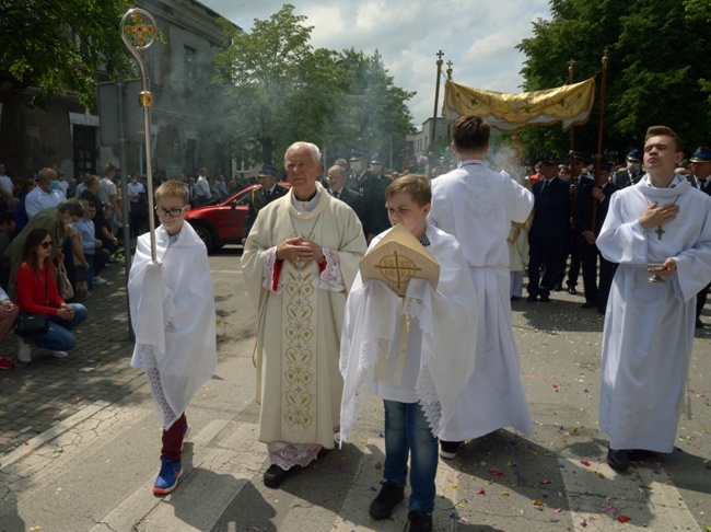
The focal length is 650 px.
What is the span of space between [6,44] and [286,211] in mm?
7409

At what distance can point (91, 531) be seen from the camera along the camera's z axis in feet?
11.3

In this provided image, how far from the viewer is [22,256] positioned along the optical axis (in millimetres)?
6844

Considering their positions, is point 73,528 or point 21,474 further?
point 21,474

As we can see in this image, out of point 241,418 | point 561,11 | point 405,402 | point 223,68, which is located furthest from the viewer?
point 561,11

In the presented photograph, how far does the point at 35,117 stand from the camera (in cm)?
2023

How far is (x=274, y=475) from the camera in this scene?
154 inches

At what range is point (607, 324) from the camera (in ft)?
14.1

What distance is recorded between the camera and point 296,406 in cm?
401

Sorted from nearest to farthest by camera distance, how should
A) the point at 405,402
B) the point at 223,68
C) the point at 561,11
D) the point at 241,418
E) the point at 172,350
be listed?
the point at 405,402, the point at 172,350, the point at 241,418, the point at 223,68, the point at 561,11

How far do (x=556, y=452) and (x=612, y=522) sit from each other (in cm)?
89

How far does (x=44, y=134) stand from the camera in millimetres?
20703

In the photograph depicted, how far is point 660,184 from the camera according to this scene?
161 inches

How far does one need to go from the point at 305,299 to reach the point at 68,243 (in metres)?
5.75

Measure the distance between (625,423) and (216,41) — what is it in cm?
3156

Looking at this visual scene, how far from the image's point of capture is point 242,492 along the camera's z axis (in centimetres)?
384

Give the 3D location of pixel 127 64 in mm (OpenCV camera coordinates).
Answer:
(-4009, -3548, 11352)

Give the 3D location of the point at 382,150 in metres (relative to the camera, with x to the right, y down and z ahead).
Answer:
(2.27, -9.76, 54.62)

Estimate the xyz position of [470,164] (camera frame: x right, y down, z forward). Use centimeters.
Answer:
(77, -67, 429)

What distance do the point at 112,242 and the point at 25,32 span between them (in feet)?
12.2

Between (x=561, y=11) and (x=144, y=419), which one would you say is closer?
(x=144, y=419)

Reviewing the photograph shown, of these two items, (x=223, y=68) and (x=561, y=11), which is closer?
(x=223, y=68)

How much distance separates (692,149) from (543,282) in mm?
21849
